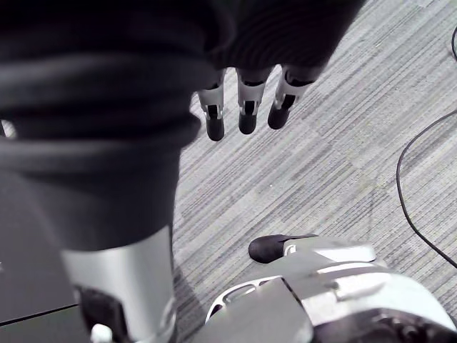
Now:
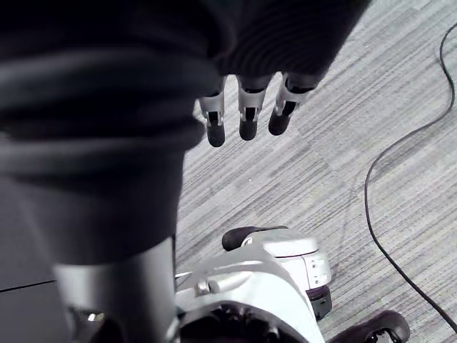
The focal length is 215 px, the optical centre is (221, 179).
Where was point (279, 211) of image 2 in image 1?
[306, 215]
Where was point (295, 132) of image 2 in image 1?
[314, 133]
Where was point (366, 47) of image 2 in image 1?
[377, 46]
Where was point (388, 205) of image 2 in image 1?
[421, 200]
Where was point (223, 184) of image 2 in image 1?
[244, 191]
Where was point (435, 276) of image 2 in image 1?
out of view
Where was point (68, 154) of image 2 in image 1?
on the gripper
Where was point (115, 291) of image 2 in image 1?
moved
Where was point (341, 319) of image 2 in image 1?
hidden
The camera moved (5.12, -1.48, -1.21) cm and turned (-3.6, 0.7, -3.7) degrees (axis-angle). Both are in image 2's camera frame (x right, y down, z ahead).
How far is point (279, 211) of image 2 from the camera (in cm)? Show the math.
Same point in image 1: (306, 215)
Lens distortion: small
Corrected for the turn = (306, 215) rotated by (3.6, -0.7, 3.7) degrees = (300, 206)
Disparity in x = 300 - 279 = 21 px
Pixels from centre = 300 - 221 = 79 px
Depth = (focal length * move right - pixels from centre * move ahead) / disparity = (215 * 5.12 - 79 * (-1.21)) / 21 = (1100.8 - (-95.59)) / 21 = 1196.39 / 21 = 57.0 cm
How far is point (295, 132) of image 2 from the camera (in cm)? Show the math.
Same point in image 1: (314, 133)
Lens distortion: small
Corrected for the turn = (314, 133) rotated by (3.6, -0.7, 3.7) degrees = (315, 125)
Disparity in x = 315 - 295 = 20 px
Pixels from centre = 315 - 221 = 94 px
Depth = (focal length * move right - pixels from centre * move ahead) / disparity = (215 * 5.12 - 94 * (-1.21)) / 20 = (1100.8 - (-113.74)) / 20 = 1214.54 / 20 = 60.7 cm
